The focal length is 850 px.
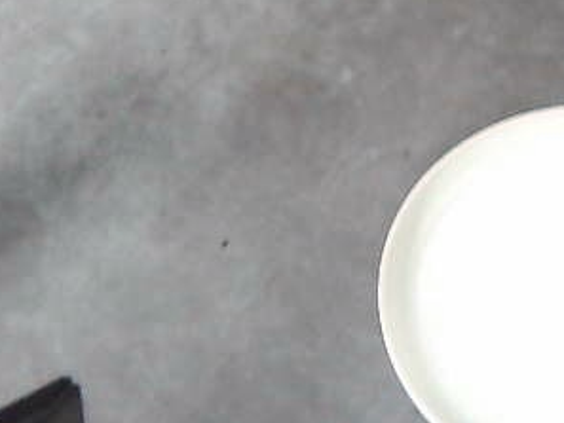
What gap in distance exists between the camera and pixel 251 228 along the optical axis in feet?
1.672

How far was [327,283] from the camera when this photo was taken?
1.550ft

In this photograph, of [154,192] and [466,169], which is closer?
[466,169]

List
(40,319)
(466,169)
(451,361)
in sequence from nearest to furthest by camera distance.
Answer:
(451,361), (466,169), (40,319)

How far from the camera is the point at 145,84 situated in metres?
0.605

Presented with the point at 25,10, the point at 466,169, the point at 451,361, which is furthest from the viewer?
the point at 25,10

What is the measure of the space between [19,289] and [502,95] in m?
0.316

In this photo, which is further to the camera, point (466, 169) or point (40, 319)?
point (40, 319)

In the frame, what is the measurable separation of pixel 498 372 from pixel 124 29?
38.4 cm

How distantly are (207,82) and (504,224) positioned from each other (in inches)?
9.39

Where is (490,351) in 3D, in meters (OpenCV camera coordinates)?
(0.102, 0.070, 0.413)

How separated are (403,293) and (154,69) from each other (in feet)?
0.876

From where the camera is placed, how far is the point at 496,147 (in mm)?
459

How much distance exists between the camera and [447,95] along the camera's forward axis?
1.653 ft

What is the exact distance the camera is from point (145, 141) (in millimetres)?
577

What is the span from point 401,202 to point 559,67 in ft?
0.405

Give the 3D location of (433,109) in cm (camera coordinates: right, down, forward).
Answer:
(9.0, -6.1, 50.3)

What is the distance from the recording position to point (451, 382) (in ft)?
1.352

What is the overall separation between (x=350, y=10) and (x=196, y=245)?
0.189 meters

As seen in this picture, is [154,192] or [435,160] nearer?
[435,160]

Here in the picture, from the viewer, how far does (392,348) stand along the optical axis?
0.416 meters

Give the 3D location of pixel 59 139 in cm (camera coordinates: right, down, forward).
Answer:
(-14.9, -4.9, 60.8)

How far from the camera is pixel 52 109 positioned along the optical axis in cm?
62.7
